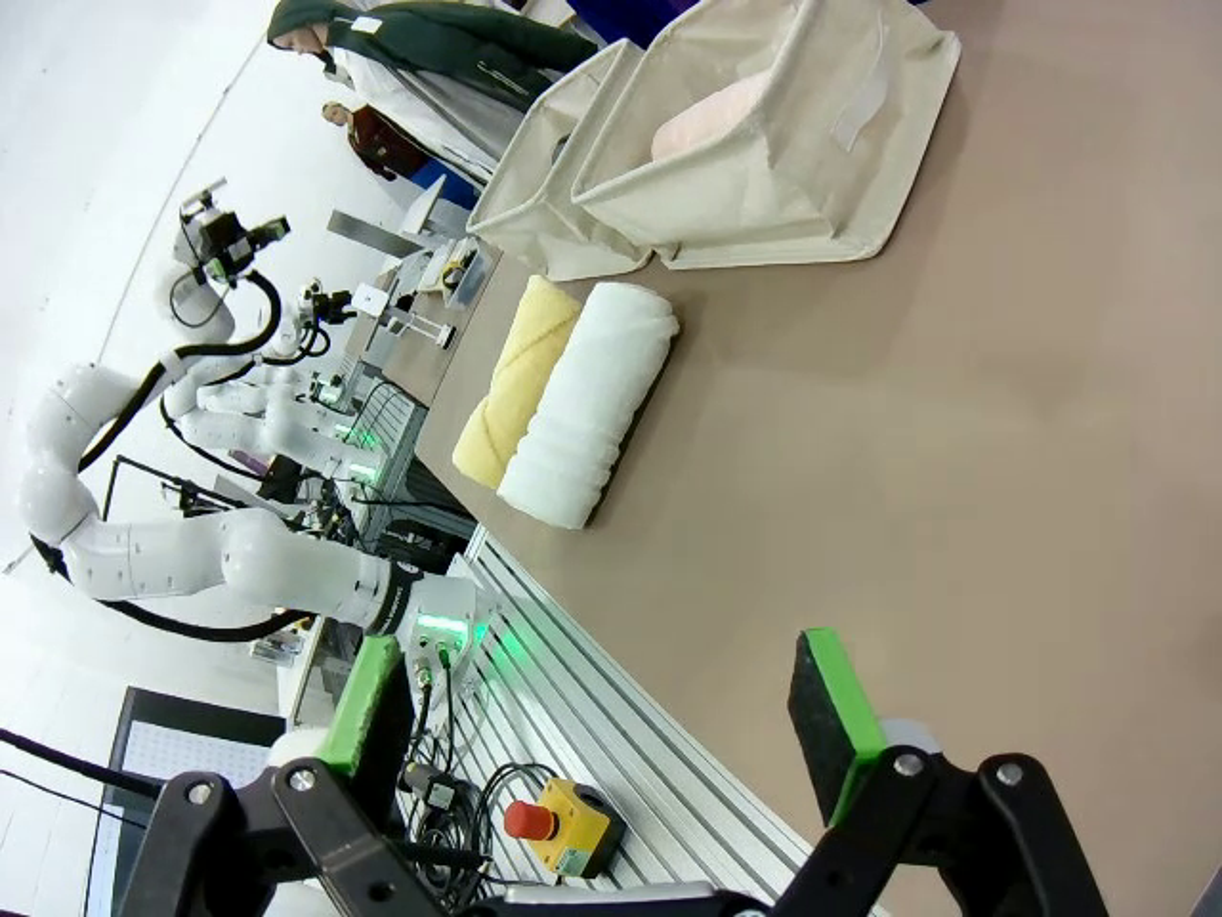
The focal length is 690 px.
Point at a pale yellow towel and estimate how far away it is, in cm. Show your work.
Position in the image: (510, 379)
Edges: (473, 481), (558, 288)
Apparent size = √((558 - 473)² + (481 - 288)²) = 211 px
True size ≈ 21.8 cm
Distance from the camera = focal length · true size / apparent size = 690 · 21.8 / 211 = 71.3 cm
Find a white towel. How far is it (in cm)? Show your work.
Position in the image: (596, 405)
Edges: (532, 516), (645, 289)
Apparent size = √((645 - 532)² + (516 - 289)²) = 254 px
True size ≈ 20.8 cm
Distance from the camera = focal length · true size / apparent size = 690 · 20.8 / 254 = 56.5 cm
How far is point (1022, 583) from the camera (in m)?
0.267
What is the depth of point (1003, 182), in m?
0.341
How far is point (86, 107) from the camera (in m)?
3.542
